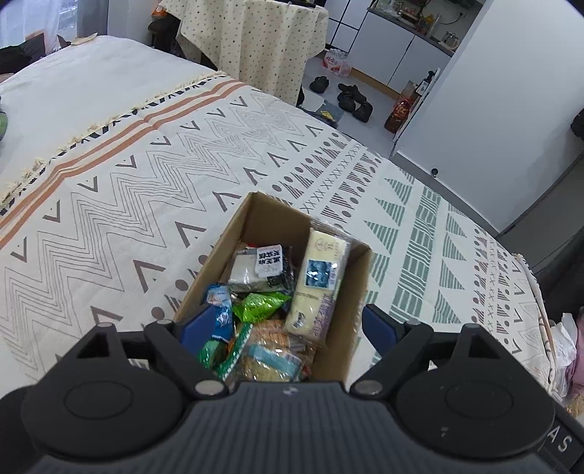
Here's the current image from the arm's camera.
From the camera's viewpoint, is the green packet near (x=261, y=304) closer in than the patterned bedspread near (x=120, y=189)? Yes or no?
Yes
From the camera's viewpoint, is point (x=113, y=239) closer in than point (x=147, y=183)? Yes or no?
Yes
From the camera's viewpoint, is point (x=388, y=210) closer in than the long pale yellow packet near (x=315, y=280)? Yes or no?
No
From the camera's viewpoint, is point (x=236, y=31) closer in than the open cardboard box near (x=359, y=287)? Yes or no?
No
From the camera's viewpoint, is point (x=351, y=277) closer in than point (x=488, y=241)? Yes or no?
Yes
